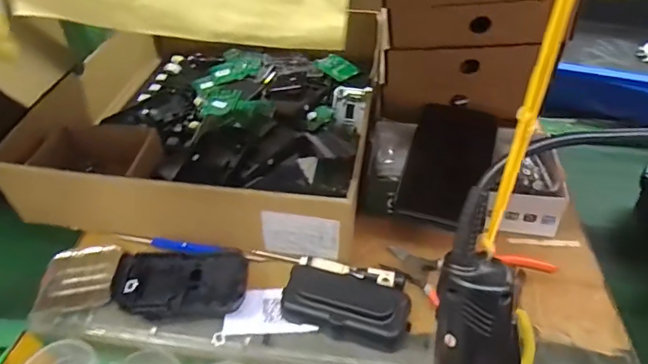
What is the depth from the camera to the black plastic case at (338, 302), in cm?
39.8
